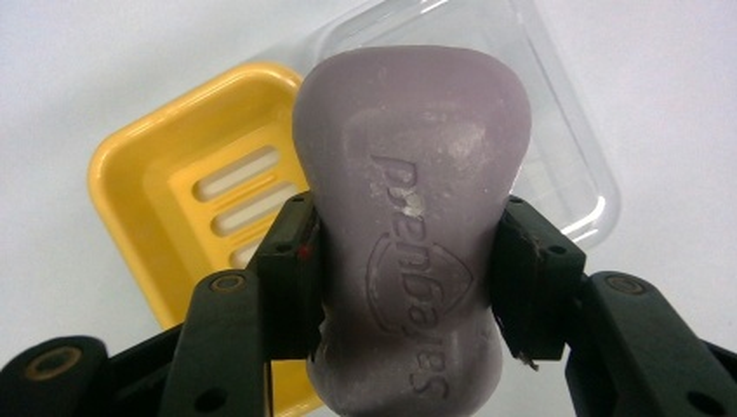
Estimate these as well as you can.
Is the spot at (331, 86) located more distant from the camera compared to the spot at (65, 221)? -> nope
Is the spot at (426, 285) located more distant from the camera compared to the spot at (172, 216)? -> nope
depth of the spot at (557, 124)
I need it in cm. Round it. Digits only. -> 17
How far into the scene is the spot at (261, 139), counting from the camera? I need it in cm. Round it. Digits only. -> 16
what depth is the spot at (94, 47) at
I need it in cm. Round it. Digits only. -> 17
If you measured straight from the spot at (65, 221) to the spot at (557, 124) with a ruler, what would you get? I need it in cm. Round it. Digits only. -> 24
